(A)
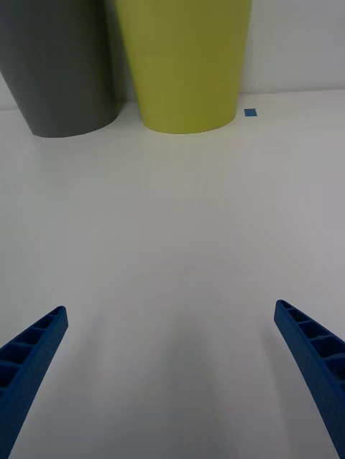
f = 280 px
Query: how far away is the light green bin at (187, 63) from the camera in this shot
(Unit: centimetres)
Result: Maybe 35.6 centimeters.
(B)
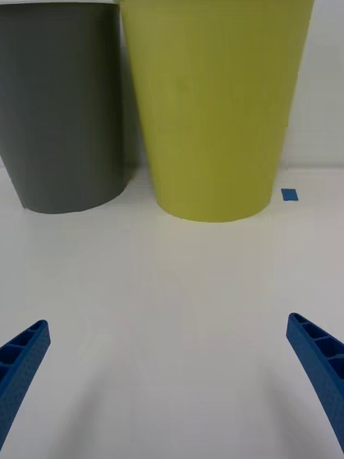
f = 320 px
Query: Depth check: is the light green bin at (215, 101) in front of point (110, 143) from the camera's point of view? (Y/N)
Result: Y
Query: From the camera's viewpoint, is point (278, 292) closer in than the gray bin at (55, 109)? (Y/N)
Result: Y
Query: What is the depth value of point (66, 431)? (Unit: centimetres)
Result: It's roughly 18.5 centimeters from the lens.
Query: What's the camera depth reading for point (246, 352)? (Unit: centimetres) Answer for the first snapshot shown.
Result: Maybe 16.7 centimeters.
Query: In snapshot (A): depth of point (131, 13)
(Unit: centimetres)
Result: It's roughly 33.5 centimeters from the lens.
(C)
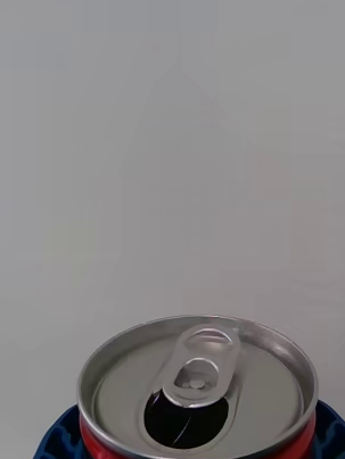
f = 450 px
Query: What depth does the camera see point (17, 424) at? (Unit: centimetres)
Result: I'd say 38.6 centimeters.
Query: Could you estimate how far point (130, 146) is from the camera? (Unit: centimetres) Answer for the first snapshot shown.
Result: Its depth is about 40.7 centimeters.
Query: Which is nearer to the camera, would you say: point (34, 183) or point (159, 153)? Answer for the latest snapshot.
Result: Closer: point (159, 153)
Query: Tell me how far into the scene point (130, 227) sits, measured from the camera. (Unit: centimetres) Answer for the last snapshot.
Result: It's roughly 23.3 centimeters from the lens.
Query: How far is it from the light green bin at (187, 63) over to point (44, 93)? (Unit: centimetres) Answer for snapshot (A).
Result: My estimate is 21.2 centimeters.
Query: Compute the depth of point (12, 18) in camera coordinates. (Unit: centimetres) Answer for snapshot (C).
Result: Looks like 21.9 centimeters.
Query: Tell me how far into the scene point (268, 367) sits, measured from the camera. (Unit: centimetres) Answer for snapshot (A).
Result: Somewhere near 15.9 centimeters.
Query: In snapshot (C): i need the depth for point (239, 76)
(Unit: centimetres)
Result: The depth is 18.0 centimeters.
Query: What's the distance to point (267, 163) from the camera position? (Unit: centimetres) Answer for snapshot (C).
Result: I'd estimate 18.7 centimeters.
